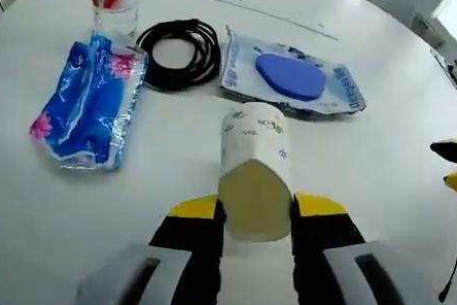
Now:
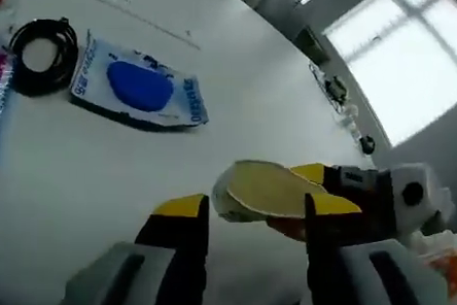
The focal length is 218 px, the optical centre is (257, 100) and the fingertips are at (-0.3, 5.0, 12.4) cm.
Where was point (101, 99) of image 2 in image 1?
[255, 90]
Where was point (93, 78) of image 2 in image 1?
[242, 71]
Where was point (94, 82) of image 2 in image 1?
[244, 75]
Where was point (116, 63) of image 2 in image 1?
[263, 56]
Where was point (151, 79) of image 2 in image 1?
[302, 69]
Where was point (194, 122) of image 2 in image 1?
[352, 109]
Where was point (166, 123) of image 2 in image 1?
[326, 111]
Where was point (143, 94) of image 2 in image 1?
[298, 84]
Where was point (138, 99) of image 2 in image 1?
[294, 89]
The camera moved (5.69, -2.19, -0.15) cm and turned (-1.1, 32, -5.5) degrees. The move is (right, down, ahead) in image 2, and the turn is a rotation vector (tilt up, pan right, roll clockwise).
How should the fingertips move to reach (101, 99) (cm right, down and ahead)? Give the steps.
In image 1: (255, 90)
Lens distortion: significant, but it mostly cancels in the depth
Without the rotation = (255, 90) rotated by (1.1, -32, 5.5) degrees = (120, 77)
Shift in y = 77 - 99 = -22 px
Pixels from centre = 77 - 100 = -23 px
Depth = (focal length * move down - pixels from centre * move ahead) / shift = (218 * (-2.19) - (-23) * (-0.15)) / (-22) = (-477.42 - 3.45) / (-22) = -480.87 / (-22) = 21.9 cm
Right of the camera: about -19.4 cm
Down from the camera: about -0.1 cm
Offset = (right, down, depth) - fingertips = (-19.4, -0.1, 21.9) - (-0.3, 5.0, 12.4) = (-19.1, -5.1, 9.5) cm
Between the fingers? no
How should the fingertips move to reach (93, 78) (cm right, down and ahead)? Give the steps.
In image 1: (242, 71)
Lens distortion: too large to triangulate
Depth by eye: about 22.2 cm
Right of the camera: about -21.3 cm
Down from the camera: about -2.8 cm
Offset = (right, down, depth) - fingertips = (-21.3, -2.8, 22.2) - (-0.3, 5.0, 12.4) = (-21.0, -7.8, 9.8) cm
Between the fingers? no
